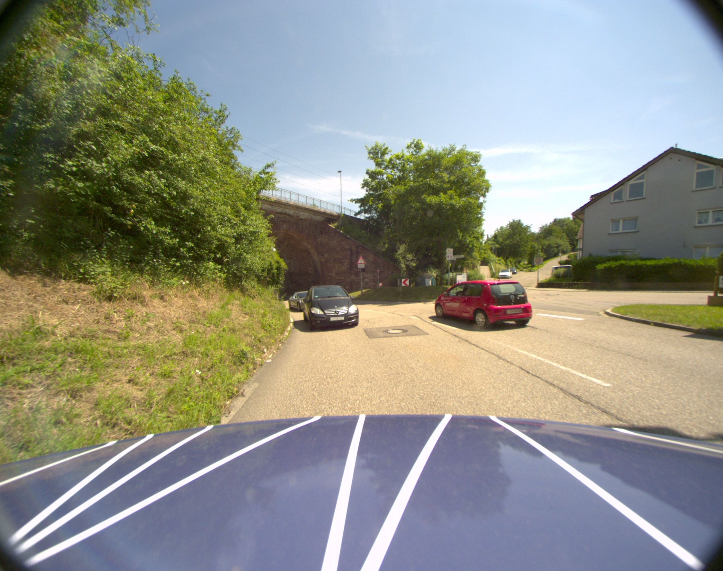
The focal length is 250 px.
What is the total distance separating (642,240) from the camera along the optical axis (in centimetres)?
2204

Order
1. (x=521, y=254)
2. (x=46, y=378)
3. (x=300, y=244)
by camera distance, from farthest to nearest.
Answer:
(x=521, y=254), (x=300, y=244), (x=46, y=378)

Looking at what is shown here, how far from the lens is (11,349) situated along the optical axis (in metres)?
2.44

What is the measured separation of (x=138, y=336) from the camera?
12.6ft

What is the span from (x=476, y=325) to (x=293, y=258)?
28303mm

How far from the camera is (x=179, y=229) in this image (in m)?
6.62

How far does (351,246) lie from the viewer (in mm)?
27075

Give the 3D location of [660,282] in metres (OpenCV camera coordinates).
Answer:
(21.40, -0.42, 18.26)

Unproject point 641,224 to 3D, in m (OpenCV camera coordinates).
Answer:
(24.17, -5.58, 22.01)

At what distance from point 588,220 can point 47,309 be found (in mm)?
34127

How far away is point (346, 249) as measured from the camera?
27271 millimetres

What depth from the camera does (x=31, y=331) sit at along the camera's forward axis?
2832 mm

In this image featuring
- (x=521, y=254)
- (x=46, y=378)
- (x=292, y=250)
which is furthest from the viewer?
(x=521, y=254)

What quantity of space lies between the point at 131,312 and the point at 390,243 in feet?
79.7

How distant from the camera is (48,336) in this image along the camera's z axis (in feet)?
9.59

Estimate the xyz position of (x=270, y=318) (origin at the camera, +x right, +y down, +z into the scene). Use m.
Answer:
(-3.23, 1.04, 8.88)

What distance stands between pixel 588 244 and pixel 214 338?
3207 centimetres

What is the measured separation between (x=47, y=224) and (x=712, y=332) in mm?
13430

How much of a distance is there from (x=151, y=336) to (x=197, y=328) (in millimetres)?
1095

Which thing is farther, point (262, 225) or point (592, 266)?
point (592, 266)

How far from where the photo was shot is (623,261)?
19487 millimetres

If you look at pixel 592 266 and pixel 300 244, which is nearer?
pixel 592 266

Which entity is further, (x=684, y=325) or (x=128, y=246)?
(x=684, y=325)
